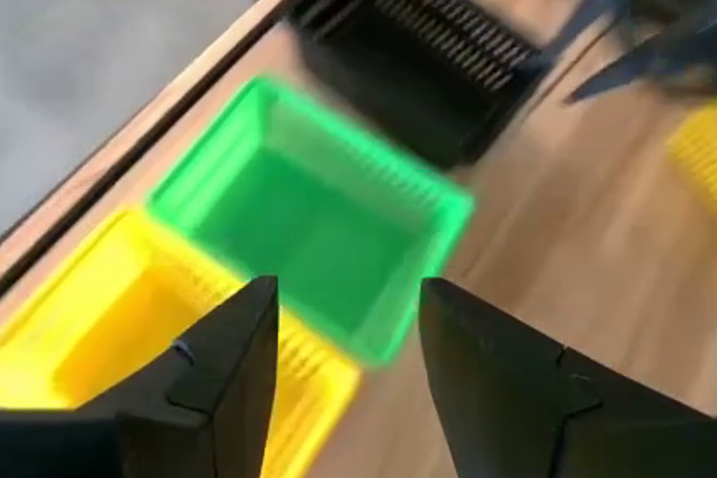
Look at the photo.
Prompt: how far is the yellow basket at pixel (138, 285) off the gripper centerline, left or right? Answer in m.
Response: Left: 0.113 meters

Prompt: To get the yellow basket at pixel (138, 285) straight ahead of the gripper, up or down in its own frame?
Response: Down

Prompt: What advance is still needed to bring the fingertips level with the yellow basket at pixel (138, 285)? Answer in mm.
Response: Approx. 195 millimeters

